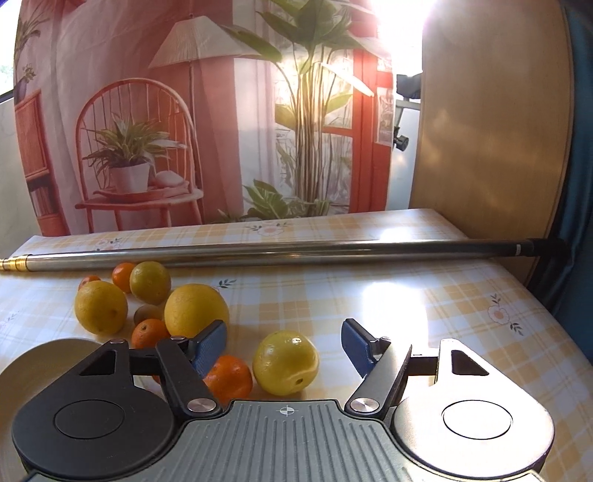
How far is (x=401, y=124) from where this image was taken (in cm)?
78.1

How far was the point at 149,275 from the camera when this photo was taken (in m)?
0.26

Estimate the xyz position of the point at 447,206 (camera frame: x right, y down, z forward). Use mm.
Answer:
(326, -108, 482)

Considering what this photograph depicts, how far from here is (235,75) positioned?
21.50 inches

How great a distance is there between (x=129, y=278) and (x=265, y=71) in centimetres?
54.6

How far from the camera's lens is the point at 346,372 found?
0.673 ft

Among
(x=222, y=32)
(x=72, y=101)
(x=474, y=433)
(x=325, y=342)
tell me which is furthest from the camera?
(x=72, y=101)

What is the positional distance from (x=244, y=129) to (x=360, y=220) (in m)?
0.38

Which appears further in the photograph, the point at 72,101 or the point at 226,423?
the point at 72,101

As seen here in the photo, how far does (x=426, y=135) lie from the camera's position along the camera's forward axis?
463 millimetres

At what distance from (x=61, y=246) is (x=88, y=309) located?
0.33m

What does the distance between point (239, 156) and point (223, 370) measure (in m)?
0.60

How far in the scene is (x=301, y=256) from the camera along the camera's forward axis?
32.3cm

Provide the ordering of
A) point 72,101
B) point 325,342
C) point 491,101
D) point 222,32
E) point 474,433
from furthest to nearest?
point 72,101 → point 222,32 → point 491,101 → point 325,342 → point 474,433

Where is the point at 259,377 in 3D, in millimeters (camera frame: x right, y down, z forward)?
(-17, 81, 180)

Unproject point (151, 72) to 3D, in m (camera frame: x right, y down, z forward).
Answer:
(-0.338, -0.476, 0.524)

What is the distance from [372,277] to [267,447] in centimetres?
28.3

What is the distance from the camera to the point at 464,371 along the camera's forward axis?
0.07 metres

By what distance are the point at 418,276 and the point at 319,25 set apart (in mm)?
589

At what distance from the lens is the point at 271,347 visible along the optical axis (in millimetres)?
183

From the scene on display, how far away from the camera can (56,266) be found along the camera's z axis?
324mm

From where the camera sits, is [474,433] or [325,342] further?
[325,342]
